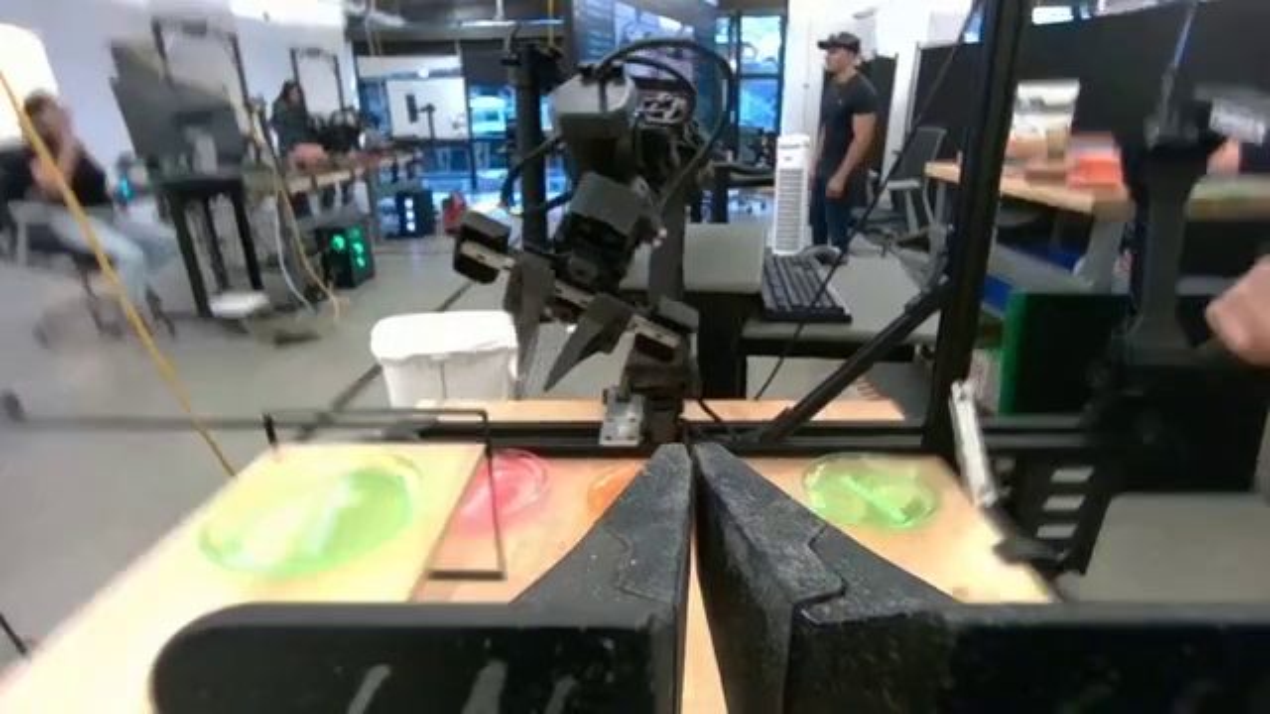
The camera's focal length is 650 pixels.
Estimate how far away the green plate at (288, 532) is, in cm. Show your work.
Actual span ≈ 14.4 cm
Edges: (202, 538), (412, 510)
Span in the image = √((412 - 202)² + (538 - 510)²) = 212 px
Depth = focal length × actual span / span in the image = 650 × 14.4 / 212 = 44.2 cm
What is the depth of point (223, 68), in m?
3.698
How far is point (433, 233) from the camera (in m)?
5.415
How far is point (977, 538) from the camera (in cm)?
67.9
